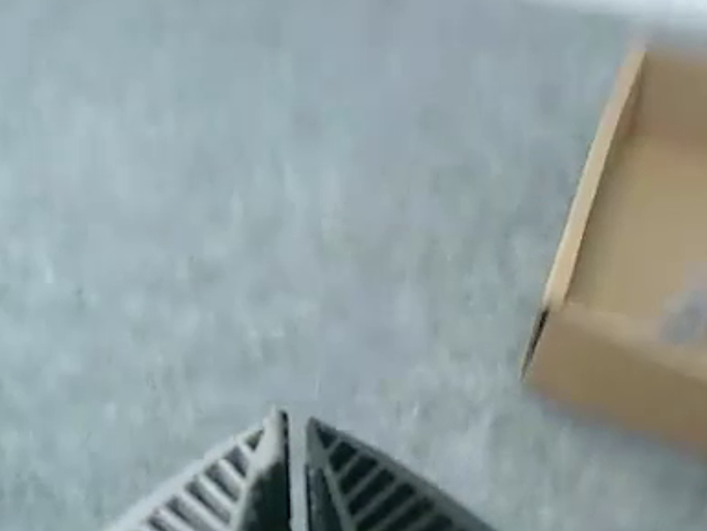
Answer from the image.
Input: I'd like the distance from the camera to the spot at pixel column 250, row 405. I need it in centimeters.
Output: Depth: 26.7 centimeters.
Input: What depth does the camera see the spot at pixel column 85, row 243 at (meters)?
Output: Roughly 0.316 meters from the viewpoint.
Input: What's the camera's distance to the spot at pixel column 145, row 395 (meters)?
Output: I'd say 0.268 meters.
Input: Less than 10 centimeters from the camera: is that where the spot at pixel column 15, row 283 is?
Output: nope
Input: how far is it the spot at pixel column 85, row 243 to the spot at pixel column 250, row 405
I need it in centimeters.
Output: Straight line: 9.9 centimeters.
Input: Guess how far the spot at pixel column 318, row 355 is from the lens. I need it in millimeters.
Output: About 284 millimeters from the camera.
